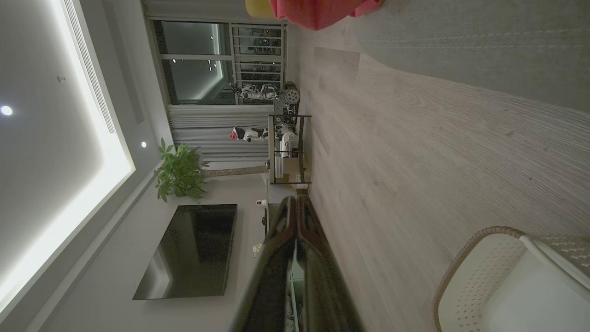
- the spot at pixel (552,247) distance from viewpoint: 29 cm
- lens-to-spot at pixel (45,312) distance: 195 cm
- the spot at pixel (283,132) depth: 374 cm
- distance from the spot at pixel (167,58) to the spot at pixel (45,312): 368 cm
